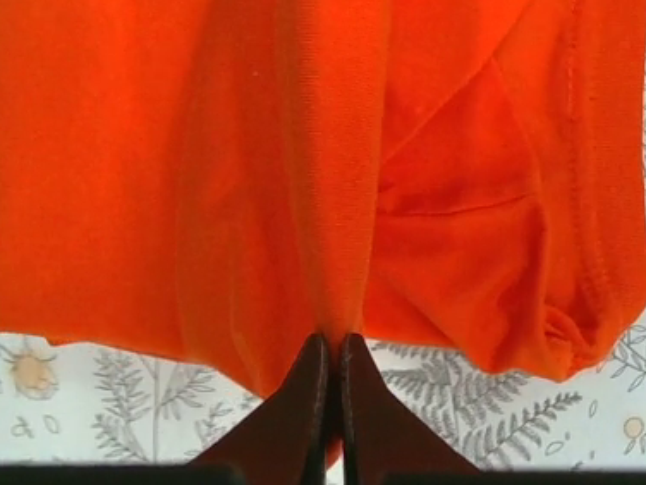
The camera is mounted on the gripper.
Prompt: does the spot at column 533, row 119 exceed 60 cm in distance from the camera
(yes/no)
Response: no

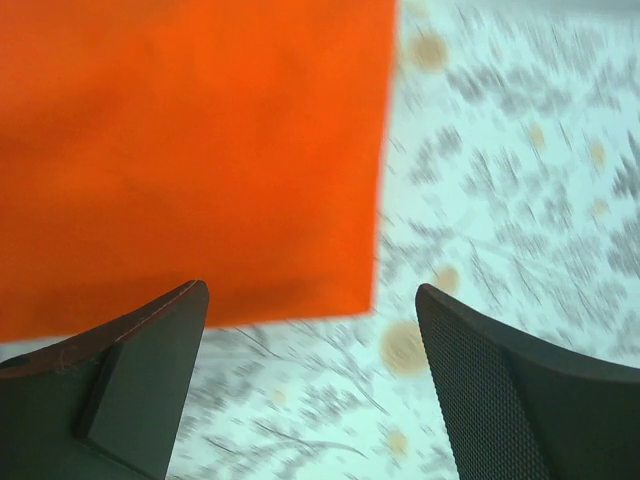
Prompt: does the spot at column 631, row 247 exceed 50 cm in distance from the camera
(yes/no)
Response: no

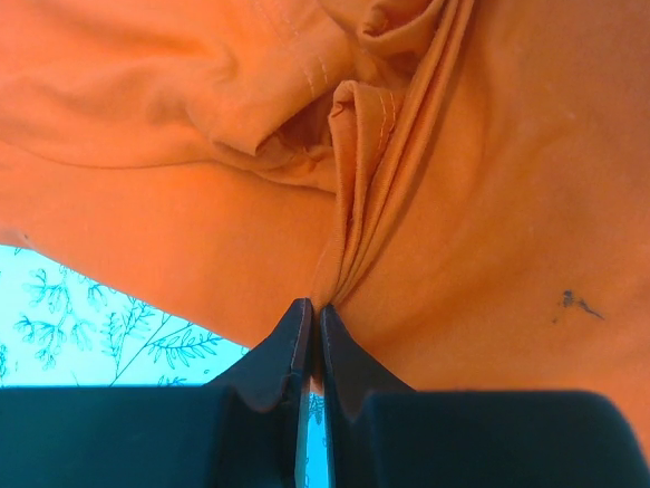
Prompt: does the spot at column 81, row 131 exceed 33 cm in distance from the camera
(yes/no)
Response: no

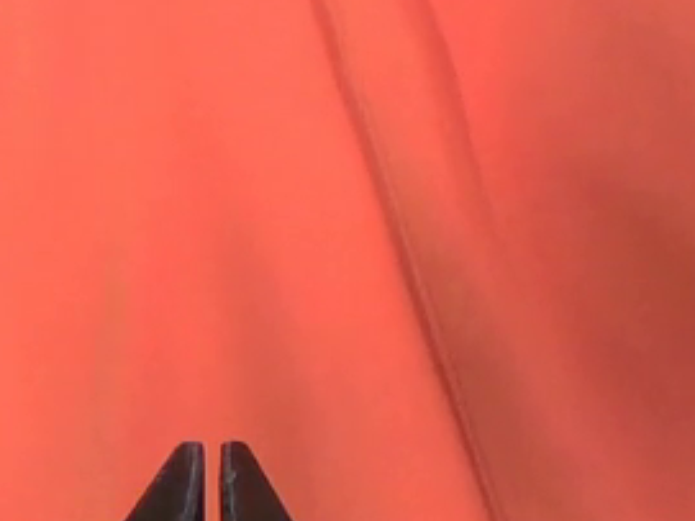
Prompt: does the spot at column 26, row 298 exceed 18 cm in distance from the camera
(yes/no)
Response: yes

